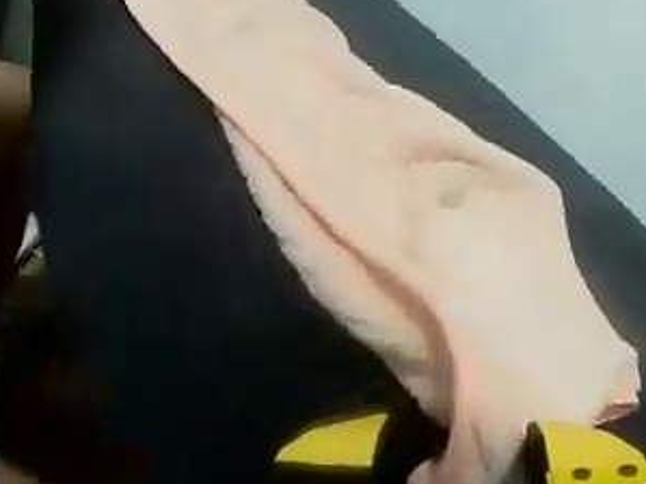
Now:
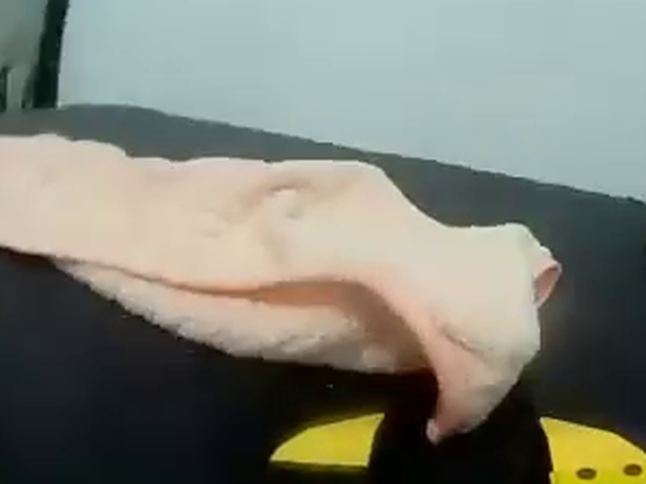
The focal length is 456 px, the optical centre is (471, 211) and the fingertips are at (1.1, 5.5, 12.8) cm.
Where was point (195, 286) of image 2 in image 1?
[320, 216]
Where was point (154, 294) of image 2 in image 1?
[280, 198]
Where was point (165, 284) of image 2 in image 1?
[295, 195]
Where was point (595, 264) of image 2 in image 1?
out of view
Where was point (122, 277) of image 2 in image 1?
[262, 163]
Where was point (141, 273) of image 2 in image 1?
[281, 171]
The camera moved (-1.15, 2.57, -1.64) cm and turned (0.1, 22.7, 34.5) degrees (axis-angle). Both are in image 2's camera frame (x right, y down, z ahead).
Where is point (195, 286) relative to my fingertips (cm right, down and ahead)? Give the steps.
Match in image 1: (320, 216)
Lens distortion: too large to triangulate
Depth ~ 16.3 cm
Right of the camera ~ -11.5 cm
Down from the camera ~ 3.1 cm
Offset = (right, down, depth) - fingertips = (-11.5, 3.1, 16.3) - (1.1, 5.5, 12.8) = (-12.6, -2.4, 3.5) cm
Would the fingertips close on that exact spot? no
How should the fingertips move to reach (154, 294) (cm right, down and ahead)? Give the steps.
Match in image 1: (280, 198)
Lens distortion: too large to triangulate
Depth ~ 16.2 cm
Right of the camera ~ -13.8 cm
Down from the camera ~ 3.7 cm
Offset = (right, down, depth) - fingertips = (-13.8, 3.7, 16.2) - (1.1, 5.5, 12.8) = (-14.9, -1.8, 3.4) cm
Would the fingertips close on that exact spot? no
